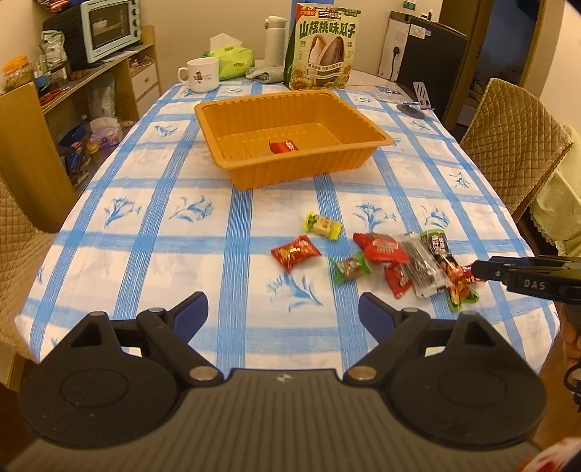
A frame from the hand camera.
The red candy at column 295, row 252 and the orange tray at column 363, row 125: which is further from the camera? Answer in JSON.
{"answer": "orange tray"}
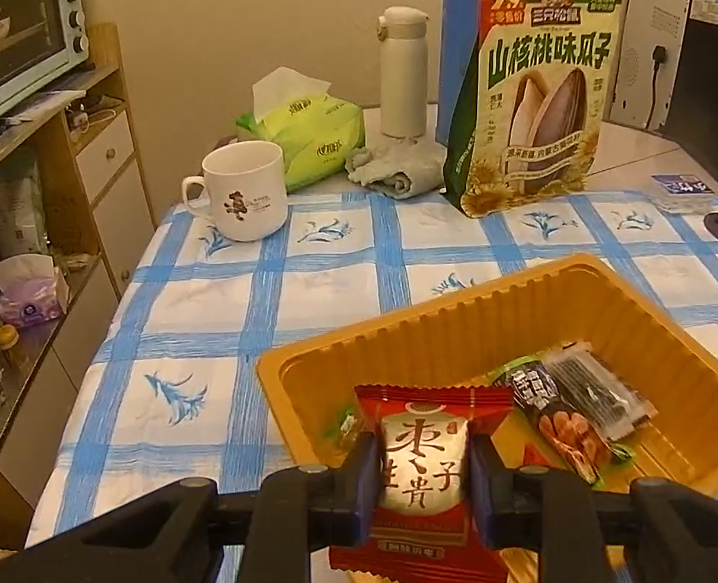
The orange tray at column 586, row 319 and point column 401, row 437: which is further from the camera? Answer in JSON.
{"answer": "orange tray at column 586, row 319"}
